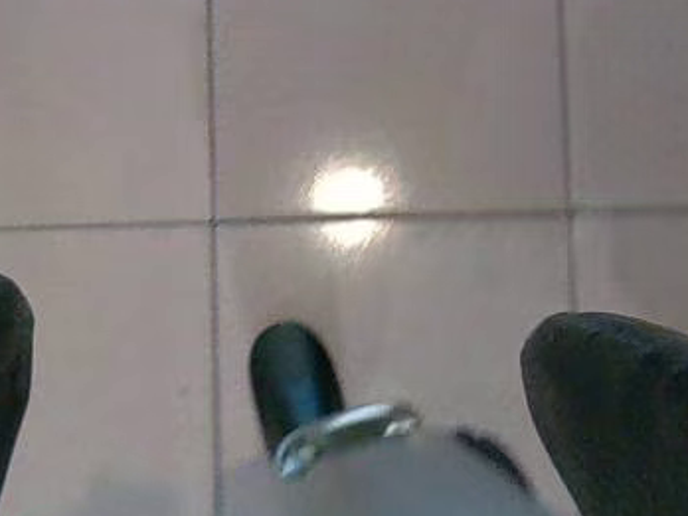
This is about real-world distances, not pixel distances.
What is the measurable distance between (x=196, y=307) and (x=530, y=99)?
32.1 cm

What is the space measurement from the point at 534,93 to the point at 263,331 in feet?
0.96

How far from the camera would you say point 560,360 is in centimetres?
9.9

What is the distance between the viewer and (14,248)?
0.65m

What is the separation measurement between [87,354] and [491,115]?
385mm

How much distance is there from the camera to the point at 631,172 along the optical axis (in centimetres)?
67.9

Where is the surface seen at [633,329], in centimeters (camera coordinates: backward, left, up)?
(-9.4, -3.2, -0.8)

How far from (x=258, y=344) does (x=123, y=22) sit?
0.29 meters

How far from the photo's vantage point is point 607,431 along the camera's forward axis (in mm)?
90

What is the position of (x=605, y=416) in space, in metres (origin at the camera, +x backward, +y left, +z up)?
(-0.090, -0.028, -0.017)

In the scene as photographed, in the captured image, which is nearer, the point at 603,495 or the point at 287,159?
the point at 603,495

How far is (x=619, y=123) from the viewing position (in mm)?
686

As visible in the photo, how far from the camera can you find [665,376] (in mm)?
81

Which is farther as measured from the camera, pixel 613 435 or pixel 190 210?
pixel 190 210

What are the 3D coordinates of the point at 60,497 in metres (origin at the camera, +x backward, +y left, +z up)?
(-0.637, 0.233, -0.198)

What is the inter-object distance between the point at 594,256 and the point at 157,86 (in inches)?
15.01

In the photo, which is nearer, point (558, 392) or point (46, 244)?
point (558, 392)

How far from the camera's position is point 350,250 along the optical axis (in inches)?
26.29

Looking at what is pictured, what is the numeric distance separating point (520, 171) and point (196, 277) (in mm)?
277

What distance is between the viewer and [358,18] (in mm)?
680

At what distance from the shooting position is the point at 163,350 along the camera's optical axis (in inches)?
25.79
